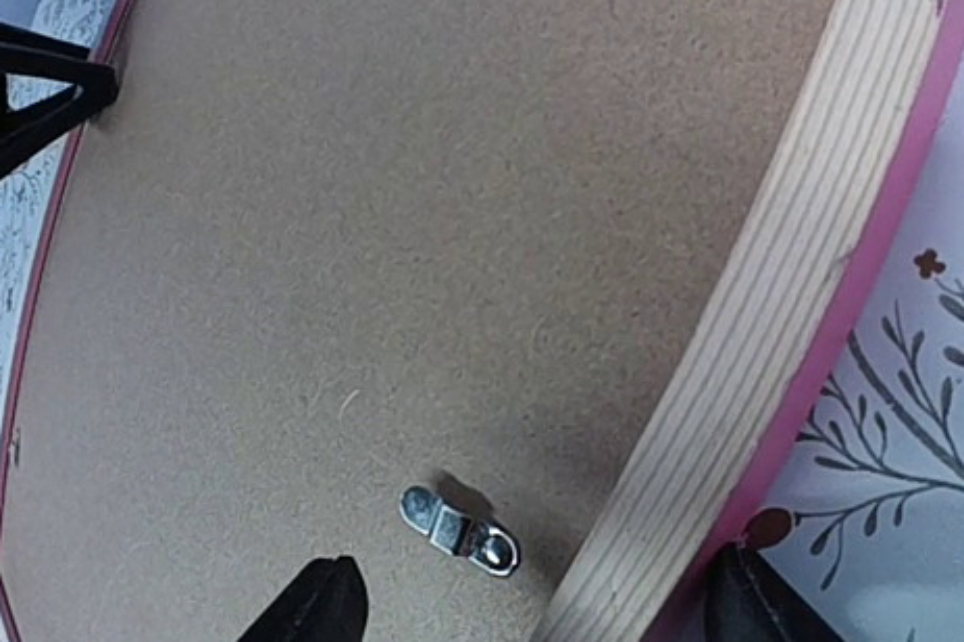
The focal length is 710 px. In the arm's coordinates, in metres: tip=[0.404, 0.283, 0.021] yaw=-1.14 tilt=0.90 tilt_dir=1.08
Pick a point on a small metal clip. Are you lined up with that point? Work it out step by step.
Small metal clip: pixel (469, 538)
Spot straight below the gripper: (555, 582)
Error right in the picture ≈ -0.023 m
Error up in the picture ≈ 0.003 m
Picture right, in the arm's axes = (cos(yaw), sin(yaw)) = (cos(-1.14), sin(-1.14)) = (0.418, -0.909)
Picture up, in the arm's axes = (-sin(yaw), cos(yaw)) = (0.909, 0.418)
Move = error right × picture right + error up × picture up = -0.023 × (0.418, -0.909) + 0.003 × (0.909, 0.418) = (-0.007, 0.022) m
Target = tip + move = (0.404, 0.283) + (-0.007, 0.022) = (0.397, 0.305) m
Distance to move = √((-0.007)² + 0.022²) = 0.023 m
Lined up (within 0.02 m)? 0.023 ≥ 0.02, so no
